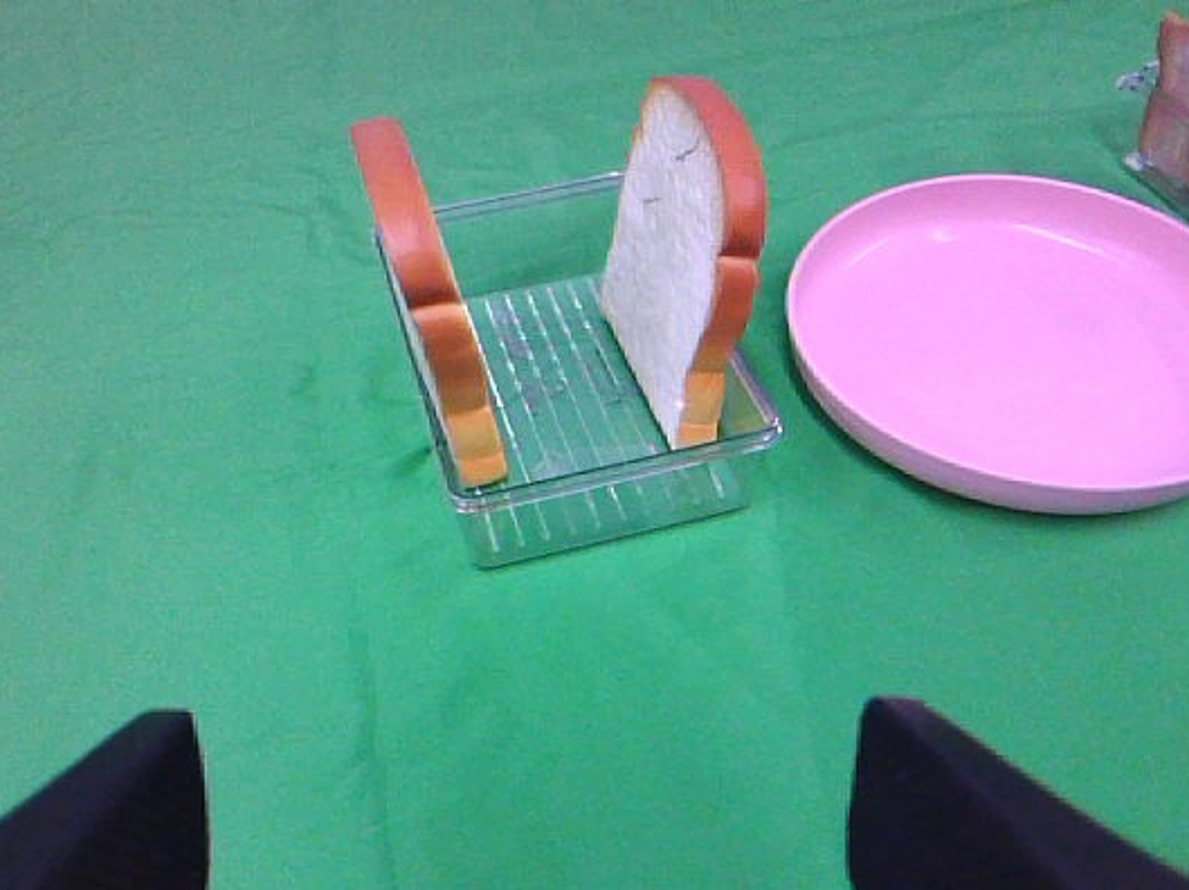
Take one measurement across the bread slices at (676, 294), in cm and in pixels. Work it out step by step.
Real span ≈ 13.8 cm
Edge pixels: (652, 414), (719, 88)
Span in the image = √((719 − 652)² + (414 − 88)²) = 333 px
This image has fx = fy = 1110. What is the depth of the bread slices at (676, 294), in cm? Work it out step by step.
Distance from the camera = focal length × real span ÷ span in the image = 1110 × 13.8 ÷ 333 = 46.0 cm
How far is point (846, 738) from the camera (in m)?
0.394
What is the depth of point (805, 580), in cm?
43.9
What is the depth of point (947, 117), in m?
0.655
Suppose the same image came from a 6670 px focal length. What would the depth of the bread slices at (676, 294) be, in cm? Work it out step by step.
Distance from the camera = focal length × real span ÷ span in the image = 6670 × 13.8 ÷ 333 = 276.4 cm
